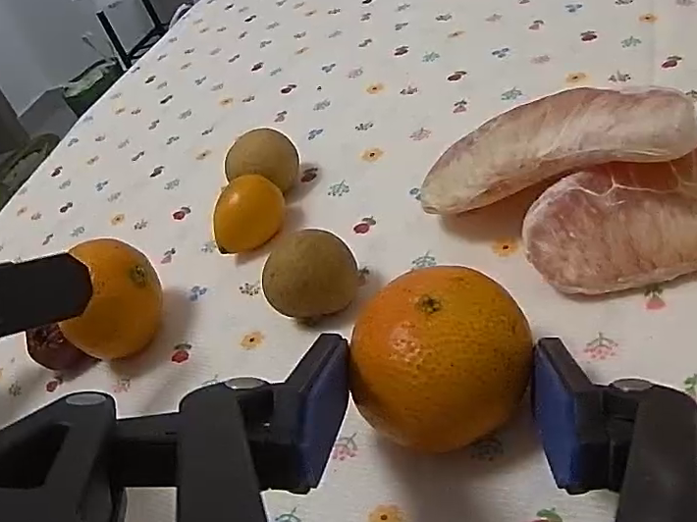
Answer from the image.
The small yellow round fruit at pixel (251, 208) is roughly 2.5 centimetres across.
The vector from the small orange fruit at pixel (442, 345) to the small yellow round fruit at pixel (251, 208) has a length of 13.2 centimetres.
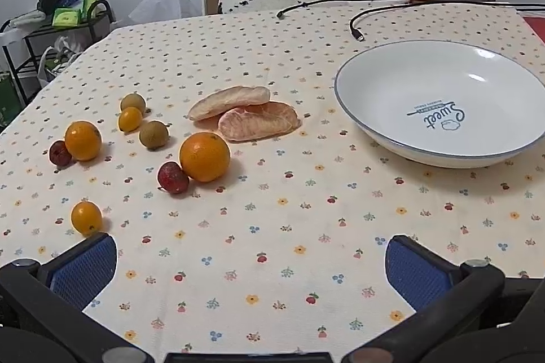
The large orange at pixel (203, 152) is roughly 4.1 centimetres across.
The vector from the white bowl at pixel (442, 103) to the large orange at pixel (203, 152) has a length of 23.7 centimetres.
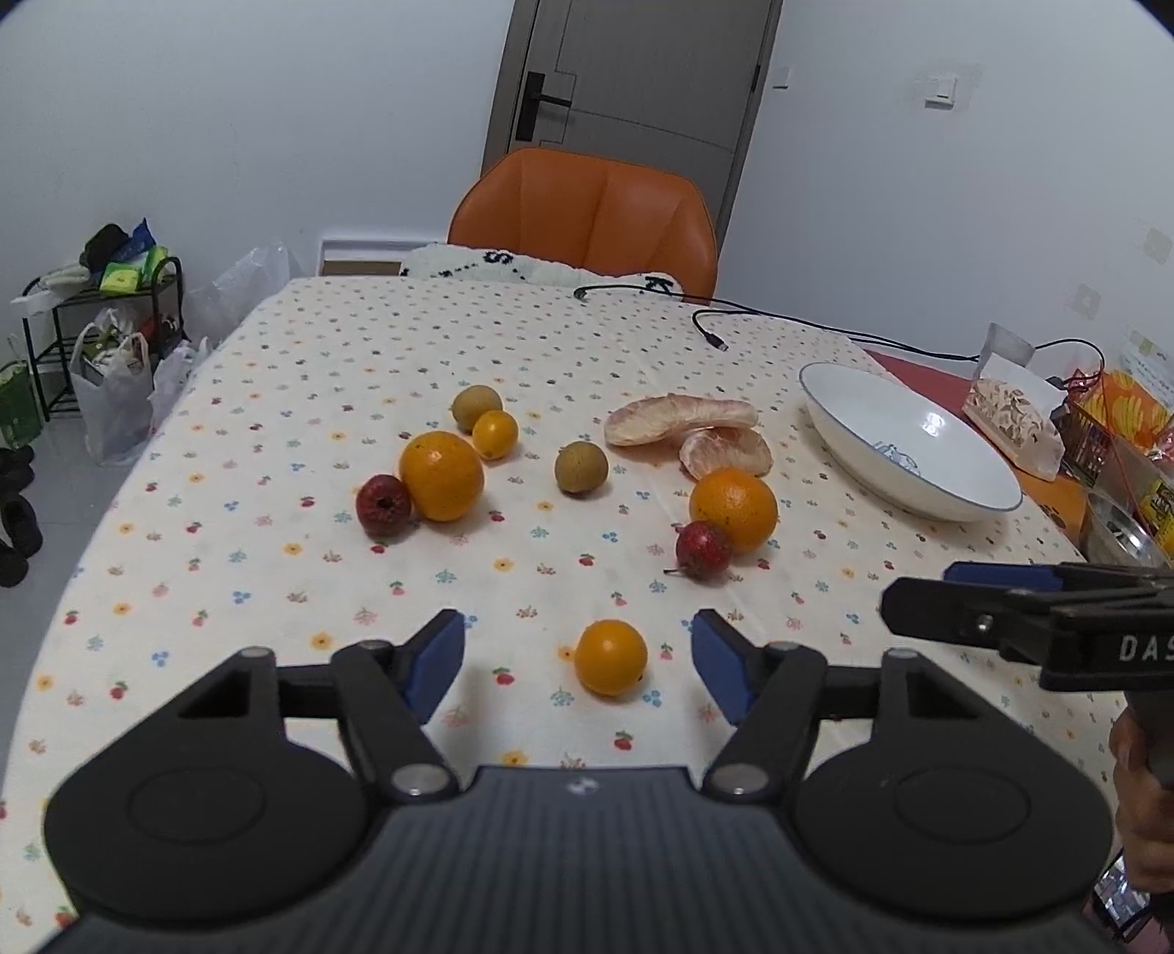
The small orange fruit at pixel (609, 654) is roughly 2.4 centimetres across.
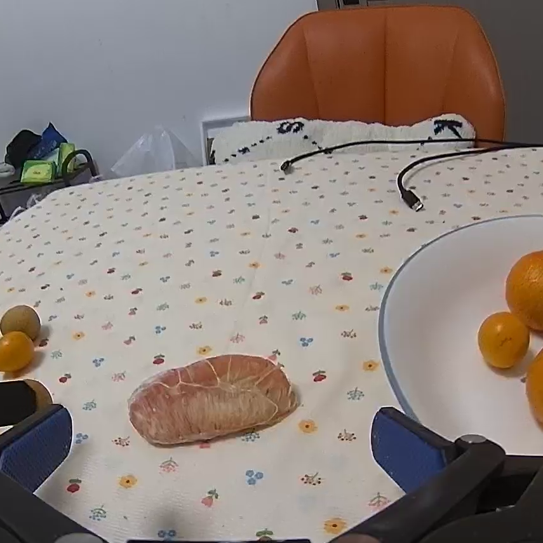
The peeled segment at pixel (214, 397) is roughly 3.5 centimetres across.
